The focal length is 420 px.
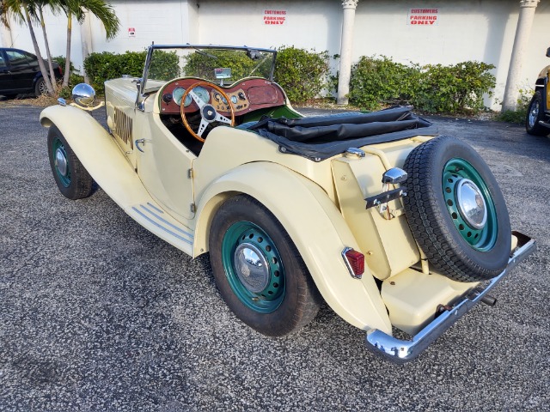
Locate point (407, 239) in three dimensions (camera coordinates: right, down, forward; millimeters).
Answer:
(697, 178, 2182)

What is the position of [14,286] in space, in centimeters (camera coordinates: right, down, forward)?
(-175, 54, 279)

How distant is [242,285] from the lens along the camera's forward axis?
97.2 inches

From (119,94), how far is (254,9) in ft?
32.6

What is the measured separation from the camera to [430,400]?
77.0 inches

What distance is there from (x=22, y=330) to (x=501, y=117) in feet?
37.5

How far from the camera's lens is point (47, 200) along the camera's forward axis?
4.40m

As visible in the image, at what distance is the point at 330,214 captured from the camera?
2.09 metres

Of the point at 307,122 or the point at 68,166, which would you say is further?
the point at 68,166

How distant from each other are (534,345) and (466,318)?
0.37 m

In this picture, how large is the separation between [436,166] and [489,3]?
11.5 metres

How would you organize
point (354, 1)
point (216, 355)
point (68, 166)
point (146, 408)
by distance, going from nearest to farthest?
point (146, 408) < point (216, 355) < point (68, 166) < point (354, 1)

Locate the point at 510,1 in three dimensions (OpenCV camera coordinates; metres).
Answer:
(6.18, -5.39, 10.92)

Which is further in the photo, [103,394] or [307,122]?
[307,122]

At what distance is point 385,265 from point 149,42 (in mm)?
13173

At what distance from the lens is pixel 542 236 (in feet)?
12.4

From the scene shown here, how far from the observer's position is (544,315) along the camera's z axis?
8.51ft

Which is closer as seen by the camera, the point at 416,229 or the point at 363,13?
the point at 416,229

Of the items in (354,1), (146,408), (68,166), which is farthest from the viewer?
(354,1)

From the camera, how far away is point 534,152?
7.22 meters

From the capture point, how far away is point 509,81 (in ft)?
35.4

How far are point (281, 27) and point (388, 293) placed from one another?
12162 millimetres

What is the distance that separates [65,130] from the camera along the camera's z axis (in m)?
3.84
